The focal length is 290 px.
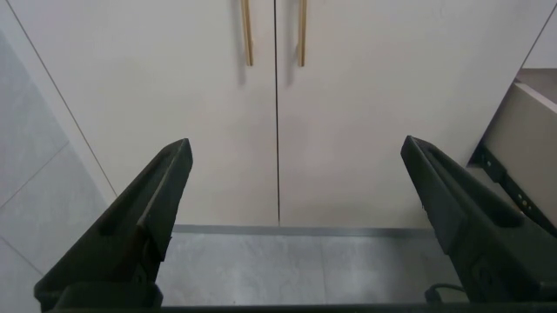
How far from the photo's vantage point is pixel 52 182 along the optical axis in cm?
55.6

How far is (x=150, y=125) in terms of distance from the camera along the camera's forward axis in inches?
22.39

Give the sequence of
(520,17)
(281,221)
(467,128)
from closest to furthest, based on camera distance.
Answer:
(520,17)
(467,128)
(281,221)

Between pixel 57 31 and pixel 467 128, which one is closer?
pixel 57 31

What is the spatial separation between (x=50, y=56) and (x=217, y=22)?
0.974ft

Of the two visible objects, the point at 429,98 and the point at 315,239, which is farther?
the point at 315,239

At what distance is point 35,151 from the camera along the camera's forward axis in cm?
51.6

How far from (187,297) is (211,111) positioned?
1.728 feet

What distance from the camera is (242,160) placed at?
0.632 meters

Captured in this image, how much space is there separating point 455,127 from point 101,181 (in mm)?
792

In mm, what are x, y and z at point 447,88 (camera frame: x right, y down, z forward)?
(306, -130, 506)

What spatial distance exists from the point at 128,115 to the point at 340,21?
42.6 centimetres

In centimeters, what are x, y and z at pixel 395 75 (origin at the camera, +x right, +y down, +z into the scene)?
(20.5, -14.9, 49.3)

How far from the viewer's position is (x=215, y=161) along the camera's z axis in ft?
2.081

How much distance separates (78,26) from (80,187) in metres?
0.357

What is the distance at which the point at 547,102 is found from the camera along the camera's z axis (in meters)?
0.452

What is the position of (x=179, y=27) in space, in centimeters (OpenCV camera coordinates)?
(-15.6, -21.0, 44.5)

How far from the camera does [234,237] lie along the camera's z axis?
0.904 m

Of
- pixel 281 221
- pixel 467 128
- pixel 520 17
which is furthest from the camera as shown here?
pixel 281 221

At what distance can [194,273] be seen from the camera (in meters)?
0.814

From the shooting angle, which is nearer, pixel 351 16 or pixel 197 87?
pixel 351 16

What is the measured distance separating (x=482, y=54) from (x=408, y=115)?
14.9cm

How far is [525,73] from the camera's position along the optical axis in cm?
50.3
